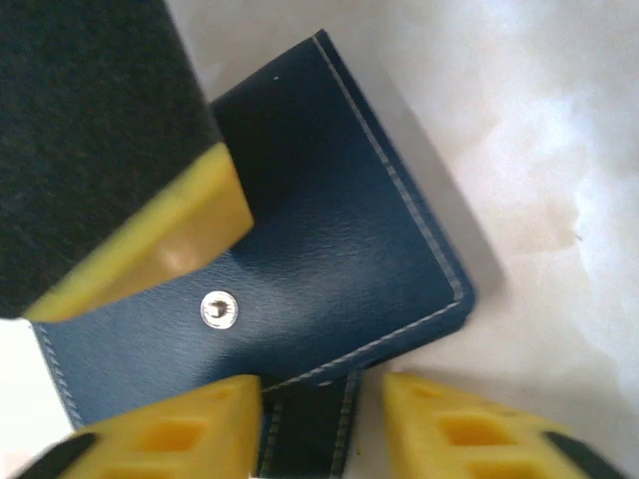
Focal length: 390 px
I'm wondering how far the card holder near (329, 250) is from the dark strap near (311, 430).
4.2 centimeters

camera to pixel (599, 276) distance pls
8.3 centimeters

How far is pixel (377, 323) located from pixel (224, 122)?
6.1 centimeters

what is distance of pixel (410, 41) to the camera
9.8 centimeters

